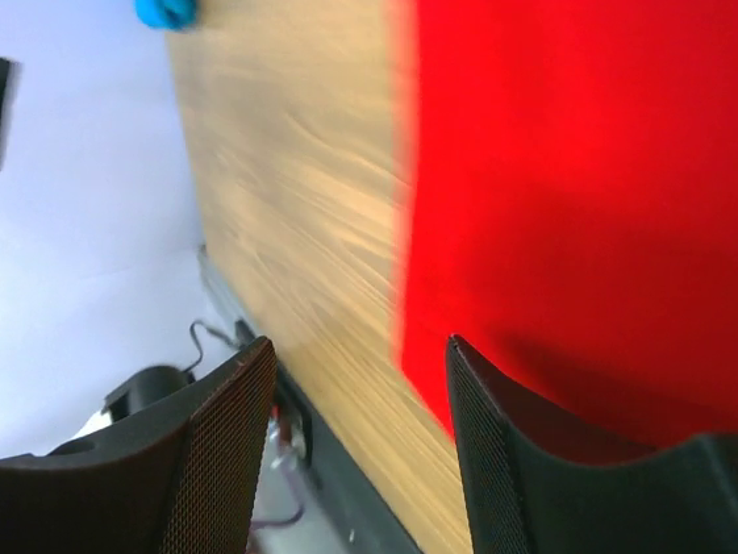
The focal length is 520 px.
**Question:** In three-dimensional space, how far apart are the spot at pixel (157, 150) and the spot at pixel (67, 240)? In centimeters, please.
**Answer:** 16.1

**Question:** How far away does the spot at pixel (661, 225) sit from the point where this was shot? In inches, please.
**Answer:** 4.7

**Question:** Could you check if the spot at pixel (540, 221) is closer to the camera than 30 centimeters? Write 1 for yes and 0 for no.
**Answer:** 1

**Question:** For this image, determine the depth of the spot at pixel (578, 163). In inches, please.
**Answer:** 5.3

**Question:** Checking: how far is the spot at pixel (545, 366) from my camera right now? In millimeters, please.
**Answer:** 164

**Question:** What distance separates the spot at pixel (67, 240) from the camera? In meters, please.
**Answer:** 0.661

